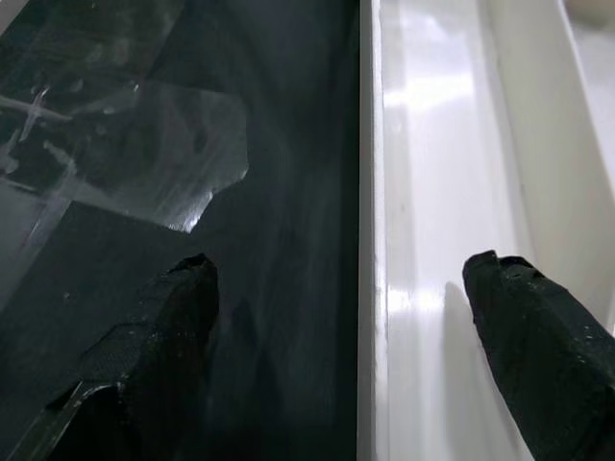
From where this photo was taken, how far away is the spot at pixel column 68, row 306?
[1] 0.115 m
[2] 0.057 m
[3] 0.233 m
=> 1
Work out how far the spot at pixel column 30, row 379 is from the camera's viewpoint.
[1] 0.105 m
[2] 0.216 m
=> 1
Can you estimate how far the spot at pixel column 464, row 43 is from the spot at pixel column 30, row 379?
[1] 0.227 m
[2] 0.372 m
=> 1
The spot at pixel column 485, row 294 closer than 0.2 m to the lens?
[1] Yes
[2] No
=> 1
How far is the spot at pixel column 45, row 217 from me, looking through this camera?
[1] 0.125 m
[2] 0.186 m
=> 1
